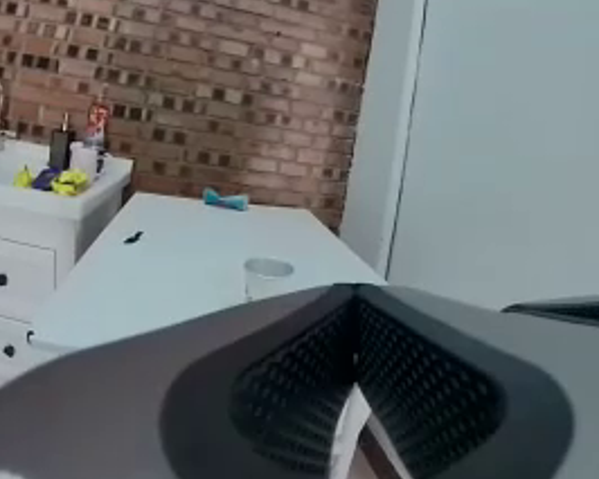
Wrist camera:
1. How far away does the spot at pixel (381,354) sit from the point where this was shot?
roughly 4.3 inches
2. From the camera's point of view, is the spot at pixel (442,154) or the spot at pixel (113,293) farther away?
the spot at pixel (442,154)
3. Can you tell how far the spot at pixel (350,50) is from the camera?
roughly 47.5 inches
4. From the viewpoint of this shot, is the spot at pixel (498,342) under 1.9 inches away? (yes/no)
no
5. What is the distance between the spot at pixel (350,50) and the spot at pixel (498,342), measured point to point?
roughly 54.3 inches
6. Is the spot at pixel (185,32) nearer to the point the photo was taken from than the spot at pixel (79,239)? (yes/no)
no
